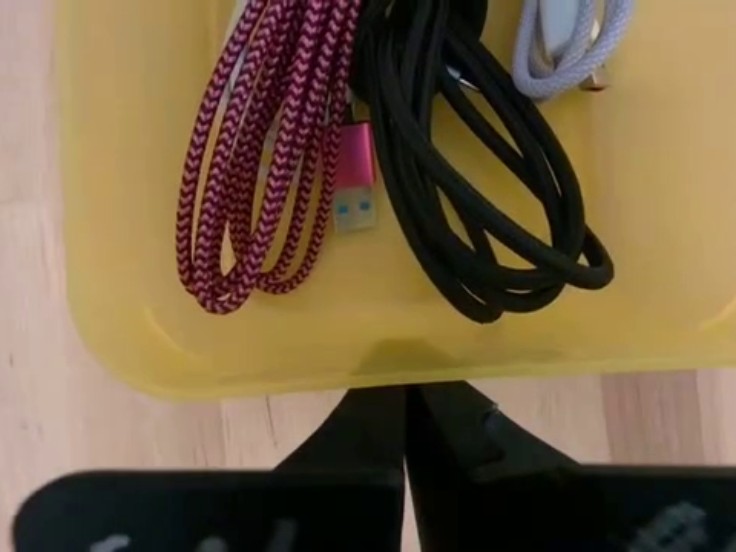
is pixel (x=612, y=187) further away than 300 mm from cam No.
If you measured straight from pixel (x=49, y=146) to pixel (x=566, y=419) with a ruler, what would you get (millimeters)? 175
How much further away from here is pixel (x=124, y=262) than pixel (x=379, y=390) (millimeters)? 63
